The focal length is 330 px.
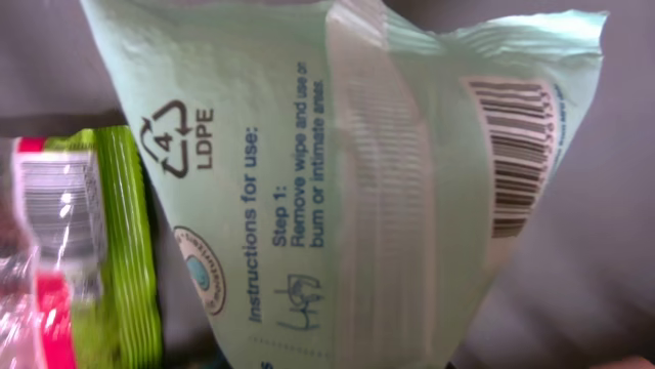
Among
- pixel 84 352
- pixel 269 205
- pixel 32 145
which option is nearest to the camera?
pixel 269 205

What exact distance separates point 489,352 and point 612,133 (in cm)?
9.8

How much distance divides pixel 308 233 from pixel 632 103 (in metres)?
0.119

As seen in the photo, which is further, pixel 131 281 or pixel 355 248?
pixel 131 281

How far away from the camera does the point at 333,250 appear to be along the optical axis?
63 millimetres

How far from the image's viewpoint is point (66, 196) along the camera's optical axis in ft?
0.338

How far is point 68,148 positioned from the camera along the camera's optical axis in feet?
0.329

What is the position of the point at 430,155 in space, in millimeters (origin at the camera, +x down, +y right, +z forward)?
(-6, 20, 65)

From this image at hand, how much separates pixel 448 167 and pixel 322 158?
0.025m

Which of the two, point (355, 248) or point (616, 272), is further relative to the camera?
point (616, 272)

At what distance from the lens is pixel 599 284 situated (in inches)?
5.14

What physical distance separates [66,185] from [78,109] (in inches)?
1.16

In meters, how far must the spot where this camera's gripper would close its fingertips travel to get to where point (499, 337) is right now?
0.092

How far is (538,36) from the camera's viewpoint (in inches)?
3.02

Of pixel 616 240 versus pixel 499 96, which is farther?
pixel 616 240

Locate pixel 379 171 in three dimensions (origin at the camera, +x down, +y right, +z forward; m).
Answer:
(-0.003, 0.009, 0.064)

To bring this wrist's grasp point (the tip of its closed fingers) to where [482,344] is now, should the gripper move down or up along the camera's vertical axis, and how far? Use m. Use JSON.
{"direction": "down", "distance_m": 0.035}

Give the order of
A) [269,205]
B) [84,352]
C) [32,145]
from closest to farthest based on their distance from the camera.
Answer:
1. [269,205]
2. [32,145]
3. [84,352]

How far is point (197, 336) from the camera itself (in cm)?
14.6

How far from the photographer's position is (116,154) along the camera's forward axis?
4.33 inches

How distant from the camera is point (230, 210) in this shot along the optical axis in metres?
0.063

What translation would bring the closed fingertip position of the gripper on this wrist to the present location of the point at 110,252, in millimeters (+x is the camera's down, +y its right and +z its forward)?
(-10, -76, 21)

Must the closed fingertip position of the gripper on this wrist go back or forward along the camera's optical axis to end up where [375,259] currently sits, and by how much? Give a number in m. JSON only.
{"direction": "back", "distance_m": 0.031}

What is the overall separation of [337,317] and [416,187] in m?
0.030

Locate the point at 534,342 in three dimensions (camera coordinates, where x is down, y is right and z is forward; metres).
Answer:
(0.066, 0.086, 0.138)

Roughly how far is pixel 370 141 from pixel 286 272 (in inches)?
1.16

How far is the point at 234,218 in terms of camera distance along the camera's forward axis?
63 millimetres
